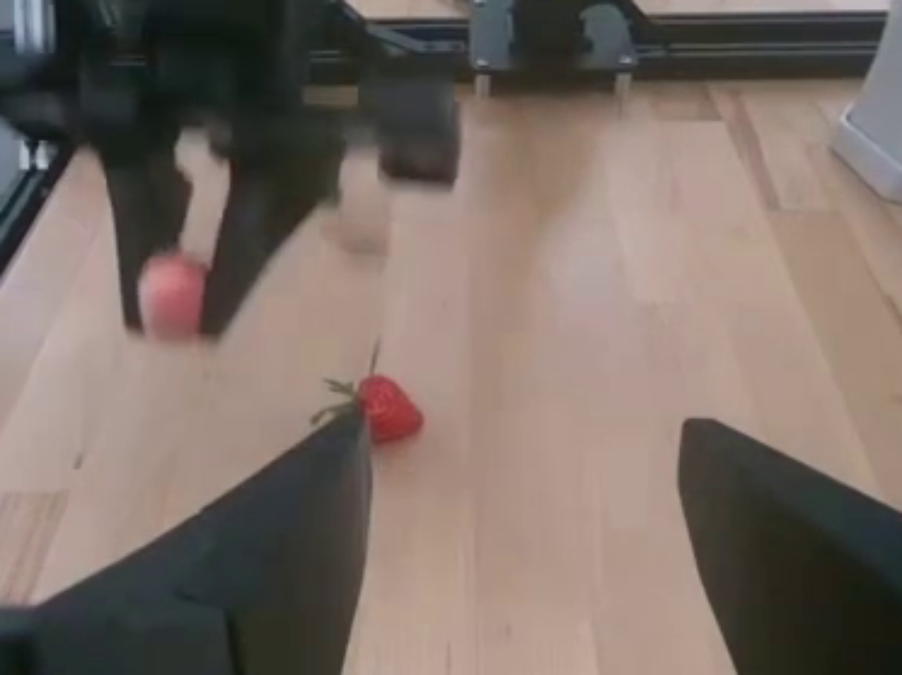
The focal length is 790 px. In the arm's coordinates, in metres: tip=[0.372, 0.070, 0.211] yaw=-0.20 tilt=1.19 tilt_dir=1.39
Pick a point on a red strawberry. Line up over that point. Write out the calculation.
Red strawberry: at (388, 407)
Going straight down, the gripper lands: below the picture
Gap right in the picture ≈ -0.050 m
Gap up in the picture ≈ 0.182 m
Picture right, in the arm's axes = (cos(yaw), sin(yaw)) = (cos(-0.20), sin(-0.20)) = (0.980, -0.199)
Picture up, in the arm's axes = (-sin(yaw), cos(yaw)) = (0.199, 0.980)
Move = gap right · picture right + gap up · picture up = -0.050 · (0.980, -0.199) + 0.182 · (0.199, 0.980) = (-0.013, 0.188) m
New position = tip + move = (0.372, 0.070) + (-0.013, 0.188) = (0.359, 0.258) m
Distance to move = √((-0.013)² + 0.188²) = 0.188 m
Lined up before moving (within 0.02 m)? 0.188 ≥ 0.02, so no
